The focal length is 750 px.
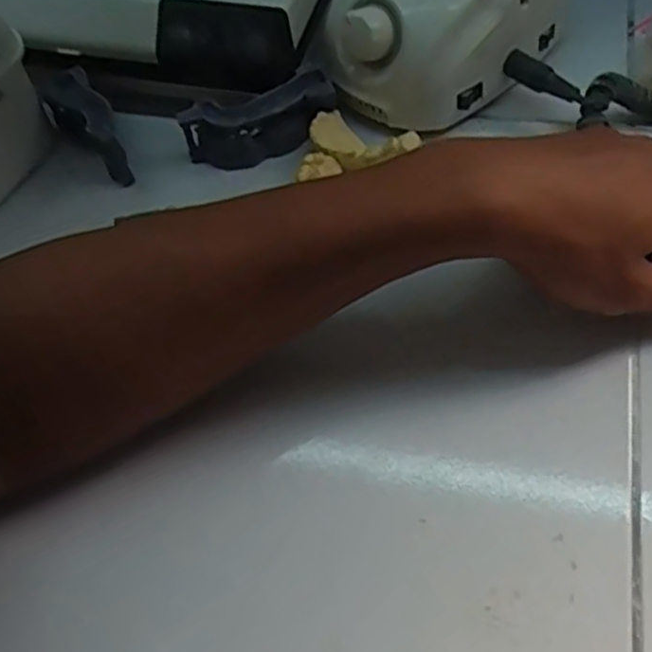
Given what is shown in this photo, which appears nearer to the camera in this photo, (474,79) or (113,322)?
(113,322)

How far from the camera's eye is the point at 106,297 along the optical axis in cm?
28.8

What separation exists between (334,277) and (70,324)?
0.333 ft

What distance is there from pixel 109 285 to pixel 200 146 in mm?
170

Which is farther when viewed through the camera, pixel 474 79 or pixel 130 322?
pixel 474 79

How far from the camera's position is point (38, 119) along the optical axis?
43.1 cm

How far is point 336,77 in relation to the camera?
0.426m

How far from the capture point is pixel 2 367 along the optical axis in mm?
275

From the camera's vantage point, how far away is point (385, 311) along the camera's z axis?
1.171 ft

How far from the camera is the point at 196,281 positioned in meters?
0.292

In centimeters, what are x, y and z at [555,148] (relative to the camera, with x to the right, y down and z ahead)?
(9.6, -7.4, 30.1)

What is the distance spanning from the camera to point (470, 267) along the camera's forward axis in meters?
0.360

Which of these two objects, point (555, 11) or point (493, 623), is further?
point (555, 11)

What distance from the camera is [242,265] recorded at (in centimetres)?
29.2

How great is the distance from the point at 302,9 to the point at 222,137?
0.292 feet

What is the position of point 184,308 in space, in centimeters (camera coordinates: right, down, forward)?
(-5.4, -0.7, 29.3)

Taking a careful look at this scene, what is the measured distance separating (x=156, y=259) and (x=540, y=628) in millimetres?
208

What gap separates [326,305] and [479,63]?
184 mm

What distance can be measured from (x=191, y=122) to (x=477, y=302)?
189 millimetres

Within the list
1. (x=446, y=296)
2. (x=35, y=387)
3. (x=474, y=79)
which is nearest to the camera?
(x=35, y=387)

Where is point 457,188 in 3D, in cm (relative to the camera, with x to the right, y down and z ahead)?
(5.1, -5.4, 28.6)

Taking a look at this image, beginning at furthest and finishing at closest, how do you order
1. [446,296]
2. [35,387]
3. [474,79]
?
[474,79], [446,296], [35,387]

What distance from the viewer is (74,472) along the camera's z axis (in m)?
0.325
